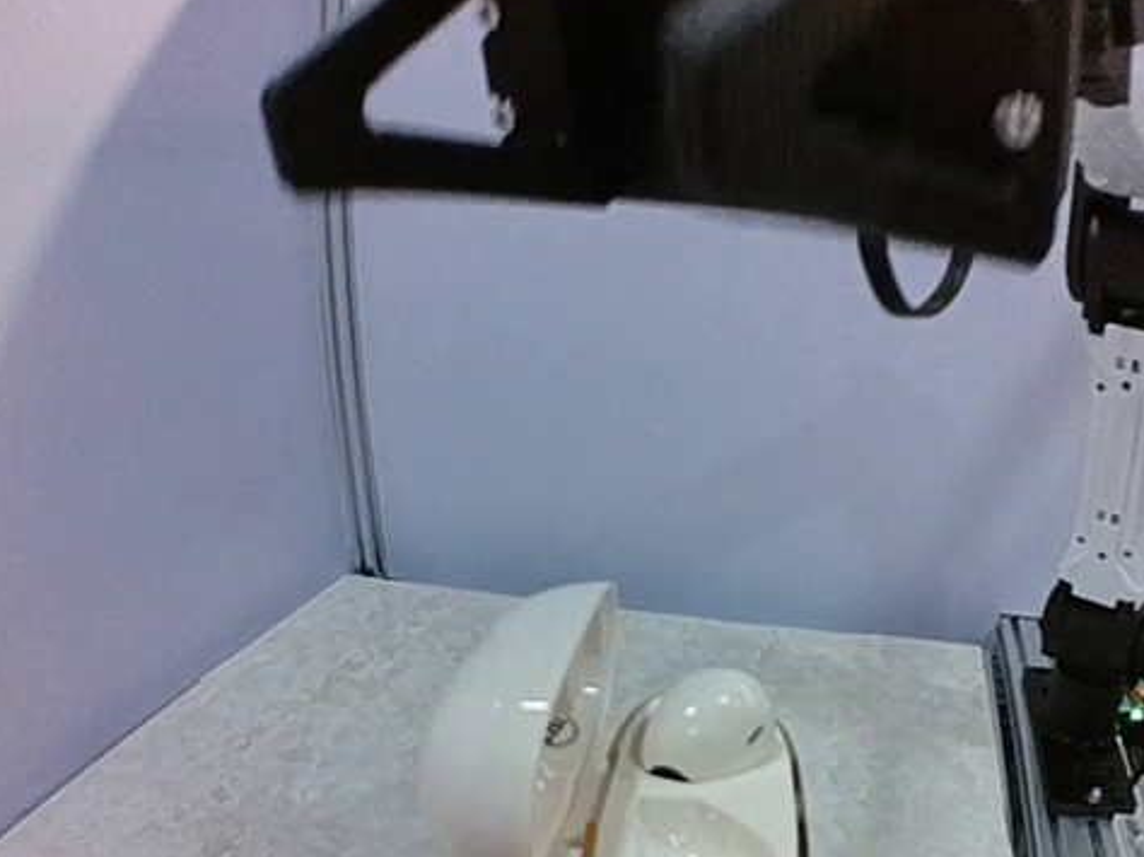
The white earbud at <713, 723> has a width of 0.5 in.
